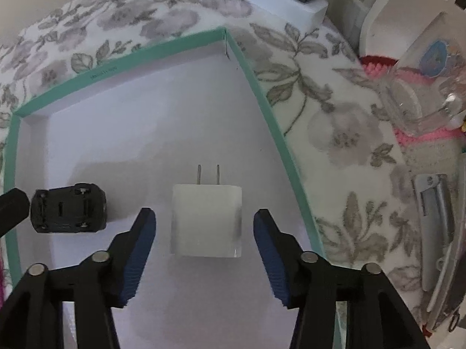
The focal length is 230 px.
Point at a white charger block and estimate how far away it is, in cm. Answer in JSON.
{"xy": [207, 212], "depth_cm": 12.4}
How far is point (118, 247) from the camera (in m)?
0.083
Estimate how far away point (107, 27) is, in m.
0.243
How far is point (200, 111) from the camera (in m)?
0.180
